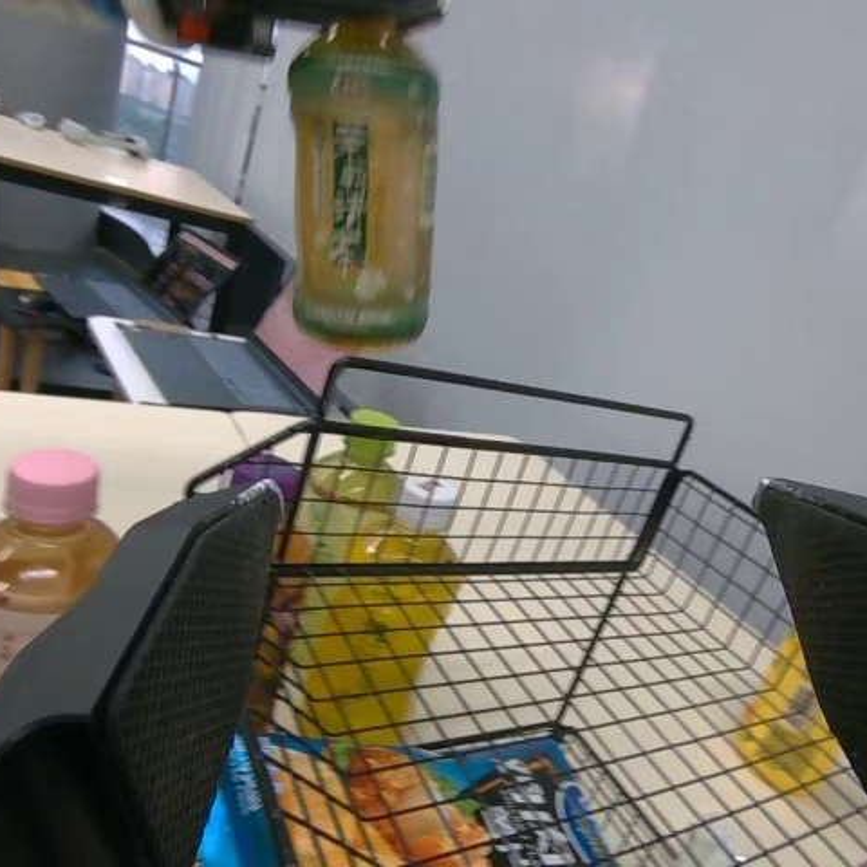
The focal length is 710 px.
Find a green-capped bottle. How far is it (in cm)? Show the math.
Pixel: (363, 94)
Edge pixels: (297, 183), (434, 183)
Span in pixels = 434 - 297 = 137 px
Physical span ≈ 5.0 cm
Depth = focal length × physical span / span in pixels = 710 × 5.0 / 137 = 25.9 cm
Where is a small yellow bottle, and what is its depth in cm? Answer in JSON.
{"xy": [367, 649], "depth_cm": 33.9}
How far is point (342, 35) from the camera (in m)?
0.24
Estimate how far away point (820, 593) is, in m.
0.09
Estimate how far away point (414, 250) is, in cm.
26.7
